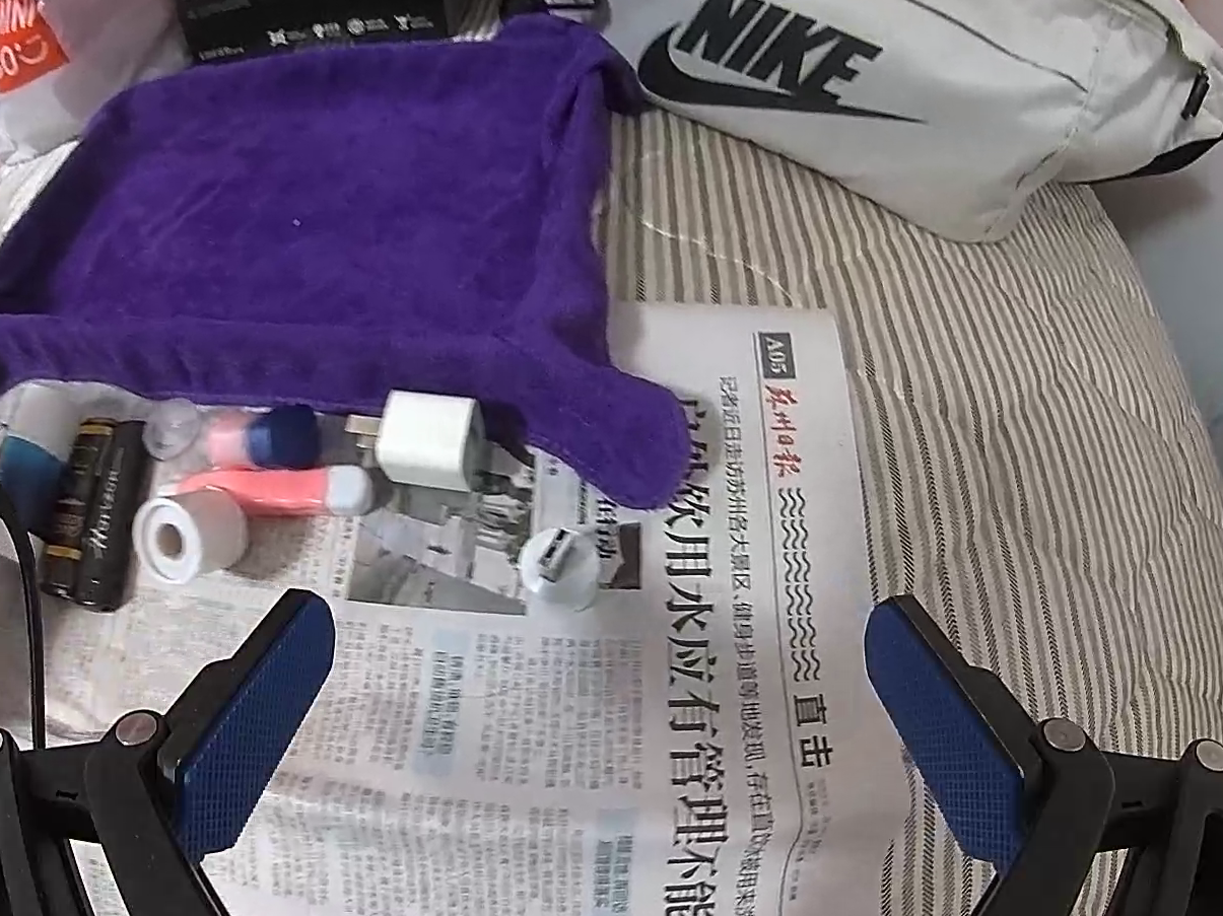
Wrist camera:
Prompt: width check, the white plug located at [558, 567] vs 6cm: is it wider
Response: no

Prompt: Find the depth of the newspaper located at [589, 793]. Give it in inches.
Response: 6.0in or so.

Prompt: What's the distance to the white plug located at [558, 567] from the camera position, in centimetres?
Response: Roughly 17.7cm.

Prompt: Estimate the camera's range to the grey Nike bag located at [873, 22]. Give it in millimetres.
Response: The camera is 213mm from the grey Nike bag located at [873, 22].

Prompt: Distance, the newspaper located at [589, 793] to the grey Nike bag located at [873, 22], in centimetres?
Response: It's about 30.9cm.

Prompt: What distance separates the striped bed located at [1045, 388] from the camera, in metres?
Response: The striped bed located at [1045, 388] sits about 0.244m away.

